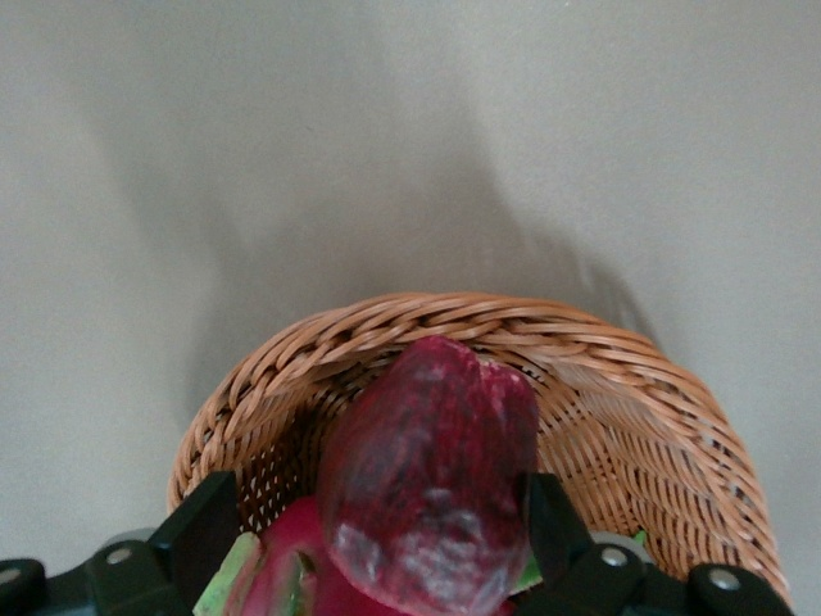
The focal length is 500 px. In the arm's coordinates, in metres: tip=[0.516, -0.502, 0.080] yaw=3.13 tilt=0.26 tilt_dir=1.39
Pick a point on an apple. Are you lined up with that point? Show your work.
Apple: pixel (429, 494)
Going straight down, the gripper lands at: (383, 501)
Offset right in the picture ≈ 0.016 m
Offset up in the picture ≈ 0.019 m
Picture right, in the arm's axes = (cos(yaw), sin(yaw)) = (cos(3.13), sin(3.13)) = (-1.000, 0.012)
Picture up, in the arm's axes = (-sin(yaw), cos(yaw)) = (-0.012, -1.000)
Move = offset right × picture right + offset up × picture up = 0.016 × (-1.000, 0.012) + 0.019 × (-0.012, -1.000) = (-0.016, -0.019) m
New position = tip + move = (0.516, -0.502) + (-0.016, -0.019) = (0.500, -0.521) m
Length of the move = √((-0.016)² + (-0.019)²) = 0.025 m
Lined up (within 0.02 m)? 0.025 ≥ 0.02, so no
